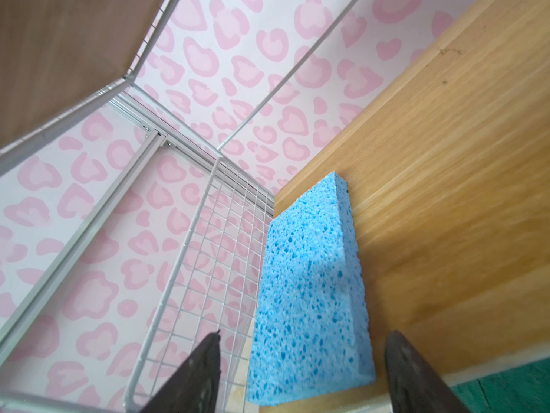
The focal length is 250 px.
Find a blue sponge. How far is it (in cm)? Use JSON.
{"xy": [311, 350], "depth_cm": 11.9}
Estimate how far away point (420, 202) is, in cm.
12.8
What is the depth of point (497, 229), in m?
0.10
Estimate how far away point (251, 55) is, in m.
0.46
